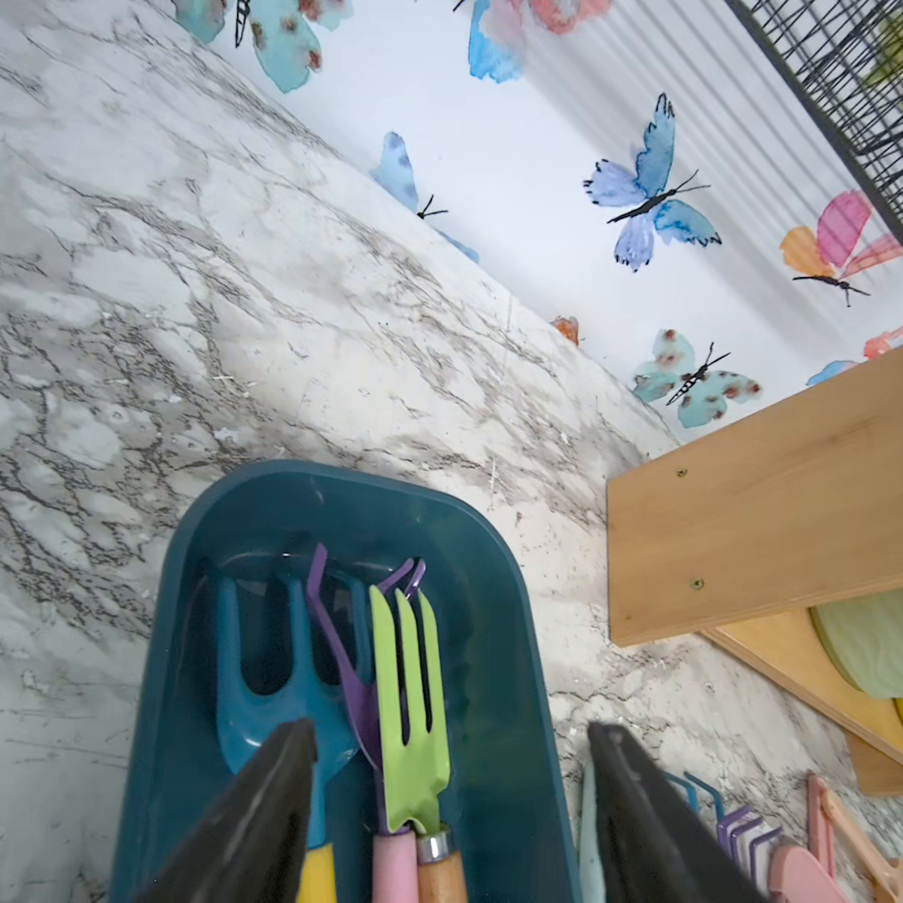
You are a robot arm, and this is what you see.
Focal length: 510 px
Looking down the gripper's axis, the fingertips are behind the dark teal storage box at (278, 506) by 13.3 centimeters.
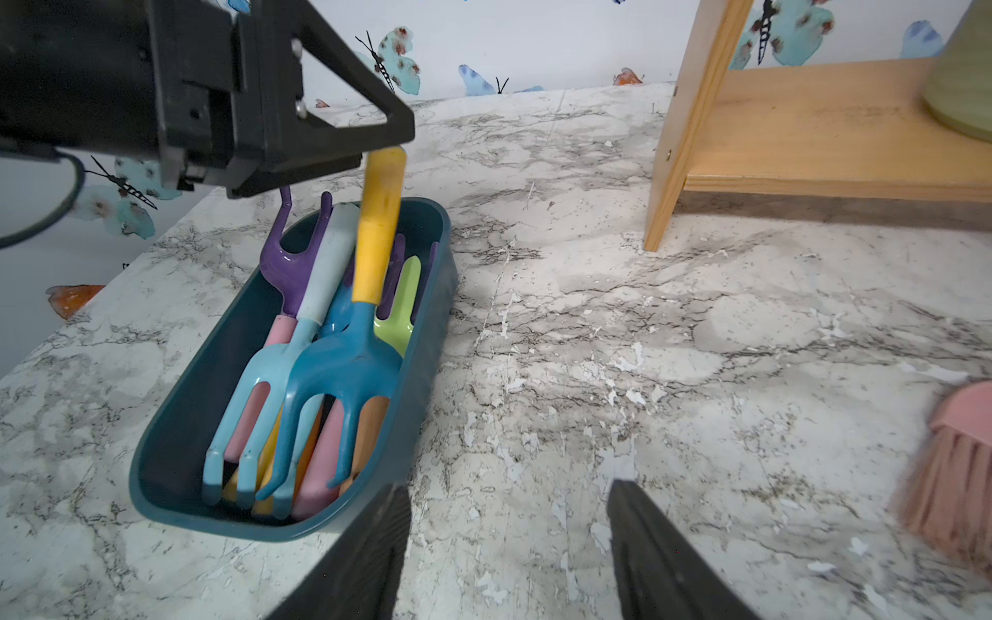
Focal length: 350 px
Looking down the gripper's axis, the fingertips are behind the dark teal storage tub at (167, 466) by 9.1 centimeters.
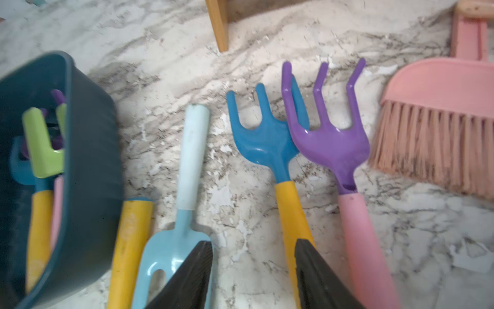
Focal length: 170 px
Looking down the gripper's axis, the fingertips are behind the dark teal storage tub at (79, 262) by 2.0 centimeters.
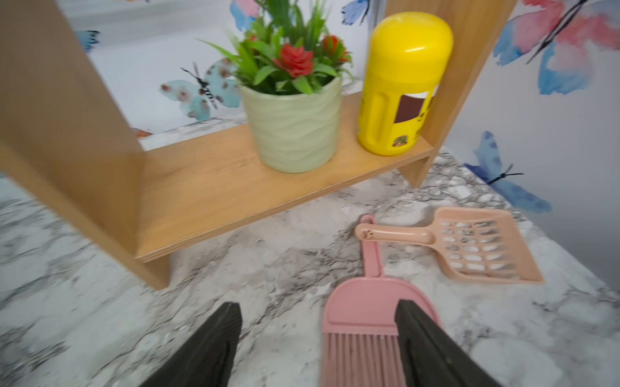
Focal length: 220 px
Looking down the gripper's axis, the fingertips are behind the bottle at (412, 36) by 15.9 centimeters.
